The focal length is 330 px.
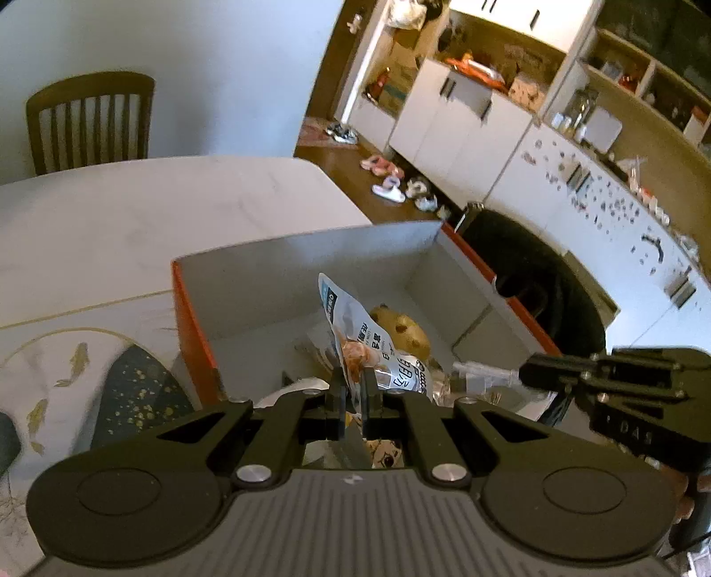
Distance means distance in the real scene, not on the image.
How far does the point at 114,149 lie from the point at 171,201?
2.604 ft

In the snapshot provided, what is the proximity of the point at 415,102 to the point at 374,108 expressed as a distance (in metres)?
0.497

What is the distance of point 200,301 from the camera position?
0.236 metres

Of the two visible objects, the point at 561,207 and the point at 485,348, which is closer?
the point at 485,348

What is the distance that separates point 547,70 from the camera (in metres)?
1.518

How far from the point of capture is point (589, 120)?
1.383 metres

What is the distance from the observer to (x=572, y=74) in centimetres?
124.7

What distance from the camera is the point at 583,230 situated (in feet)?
4.609

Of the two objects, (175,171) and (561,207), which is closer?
(175,171)

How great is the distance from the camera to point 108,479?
0.148ft

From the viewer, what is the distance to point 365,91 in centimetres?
252.2

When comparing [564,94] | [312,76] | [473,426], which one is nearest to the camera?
[473,426]

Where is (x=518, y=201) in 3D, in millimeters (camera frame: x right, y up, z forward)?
(958, 548, 1695)

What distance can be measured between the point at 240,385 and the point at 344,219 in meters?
0.303

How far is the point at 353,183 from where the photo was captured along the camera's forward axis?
220.2 centimetres

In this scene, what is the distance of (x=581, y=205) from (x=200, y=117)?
178.3 cm

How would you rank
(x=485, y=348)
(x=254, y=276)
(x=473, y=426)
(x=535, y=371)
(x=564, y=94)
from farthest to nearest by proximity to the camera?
(x=564, y=94) > (x=485, y=348) > (x=254, y=276) > (x=535, y=371) > (x=473, y=426)

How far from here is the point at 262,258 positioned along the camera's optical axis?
245mm

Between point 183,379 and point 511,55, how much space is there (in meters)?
2.584

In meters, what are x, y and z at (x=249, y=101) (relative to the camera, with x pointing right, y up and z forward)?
(-0.370, 0.700, 1.006)

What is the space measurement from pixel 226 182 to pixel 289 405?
44.7 cm

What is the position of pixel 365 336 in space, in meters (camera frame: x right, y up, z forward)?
(0.006, -0.021, 0.170)

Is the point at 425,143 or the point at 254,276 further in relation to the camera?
the point at 425,143
